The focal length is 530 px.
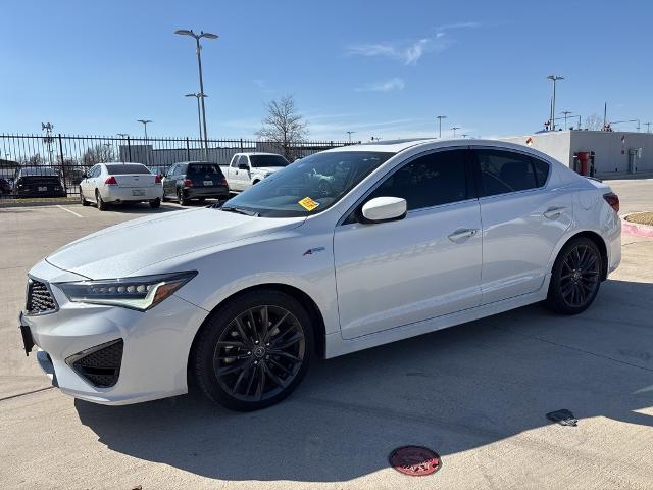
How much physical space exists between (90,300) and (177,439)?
0.93 metres

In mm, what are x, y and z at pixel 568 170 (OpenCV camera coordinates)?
(2224, -679, 4883)

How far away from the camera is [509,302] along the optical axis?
436cm

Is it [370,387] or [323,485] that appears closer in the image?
[323,485]

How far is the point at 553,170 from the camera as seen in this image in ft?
15.7

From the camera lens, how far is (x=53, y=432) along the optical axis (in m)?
3.14

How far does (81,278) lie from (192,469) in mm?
1221

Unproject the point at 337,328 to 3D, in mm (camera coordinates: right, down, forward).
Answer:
(70, 542, 3467)

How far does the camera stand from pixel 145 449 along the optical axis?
9.68 feet

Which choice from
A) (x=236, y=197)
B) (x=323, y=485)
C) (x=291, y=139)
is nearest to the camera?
(x=323, y=485)

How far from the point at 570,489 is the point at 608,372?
60.7 inches

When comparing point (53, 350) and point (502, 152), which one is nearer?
point (53, 350)

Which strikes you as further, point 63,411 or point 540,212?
point 540,212

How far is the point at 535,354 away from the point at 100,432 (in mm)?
3089

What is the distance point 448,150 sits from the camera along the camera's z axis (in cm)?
419

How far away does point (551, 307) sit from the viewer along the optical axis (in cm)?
488

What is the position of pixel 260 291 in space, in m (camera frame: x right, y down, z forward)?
(-0.39, 0.28, 3.18)

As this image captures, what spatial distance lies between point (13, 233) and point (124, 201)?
506 centimetres

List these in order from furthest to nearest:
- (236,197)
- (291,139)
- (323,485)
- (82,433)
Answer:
1. (291,139)
2. (236,197)
3. (82,433)
4. (323,485)

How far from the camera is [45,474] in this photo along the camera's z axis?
2729 mm

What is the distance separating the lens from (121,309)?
9.35ft

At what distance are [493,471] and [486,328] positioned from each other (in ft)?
7.17

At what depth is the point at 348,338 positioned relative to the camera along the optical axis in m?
3.53
